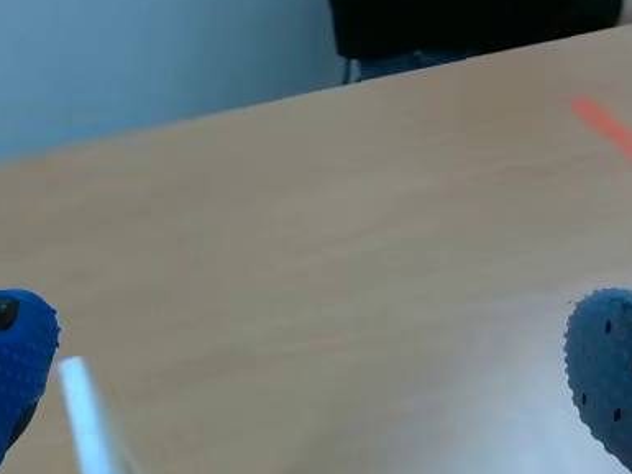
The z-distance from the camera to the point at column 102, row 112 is 70.5 cm.
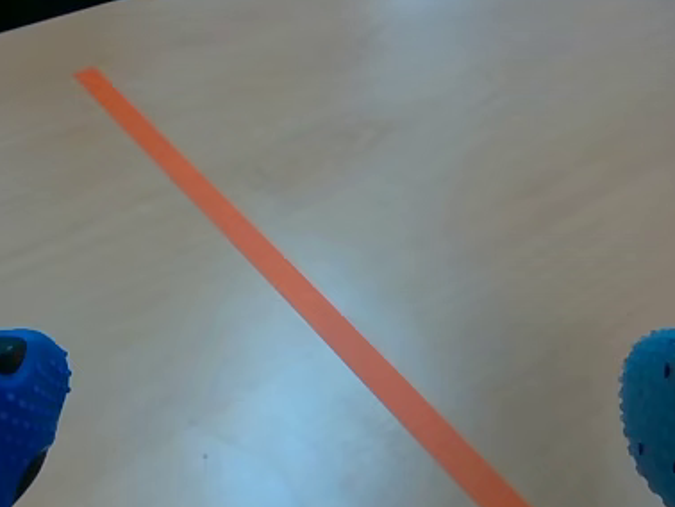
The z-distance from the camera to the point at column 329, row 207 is 44.0 cm.
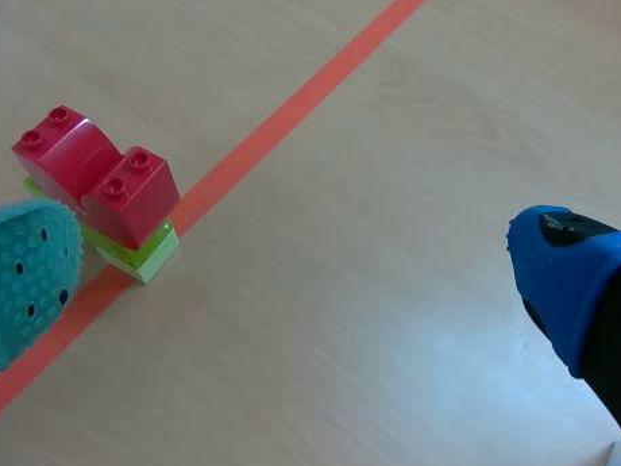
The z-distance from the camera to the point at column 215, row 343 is 30.5 cm.
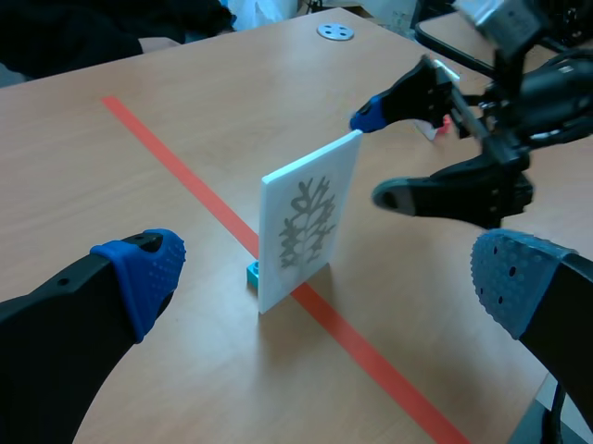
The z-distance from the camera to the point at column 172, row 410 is 25.7 cm.
